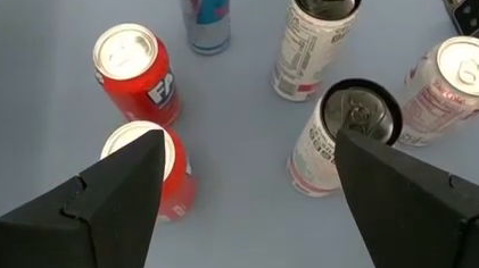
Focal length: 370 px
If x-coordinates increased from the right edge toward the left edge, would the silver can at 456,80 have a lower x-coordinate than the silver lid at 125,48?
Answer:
yes
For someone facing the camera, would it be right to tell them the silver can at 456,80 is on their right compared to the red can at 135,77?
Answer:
no
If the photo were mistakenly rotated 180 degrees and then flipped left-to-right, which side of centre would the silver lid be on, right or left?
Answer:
left
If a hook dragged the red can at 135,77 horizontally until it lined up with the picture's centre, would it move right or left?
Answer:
right
